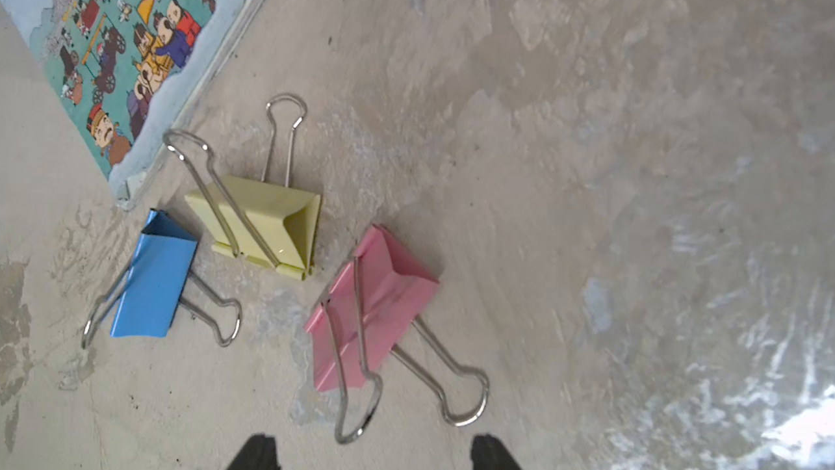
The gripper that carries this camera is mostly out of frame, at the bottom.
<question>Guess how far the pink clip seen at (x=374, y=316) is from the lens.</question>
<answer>6.2 inches</answer>
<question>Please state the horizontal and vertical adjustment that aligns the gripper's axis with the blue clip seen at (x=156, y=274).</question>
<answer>left 4.0 inches; down 1.0 inches</answer>
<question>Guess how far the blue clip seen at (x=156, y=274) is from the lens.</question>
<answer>8.1 inches</answer>
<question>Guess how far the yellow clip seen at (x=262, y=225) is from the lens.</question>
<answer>6.8 inches</answer>
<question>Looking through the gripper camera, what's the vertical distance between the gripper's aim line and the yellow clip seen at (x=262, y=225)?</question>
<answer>up 0.3 inches</answer>
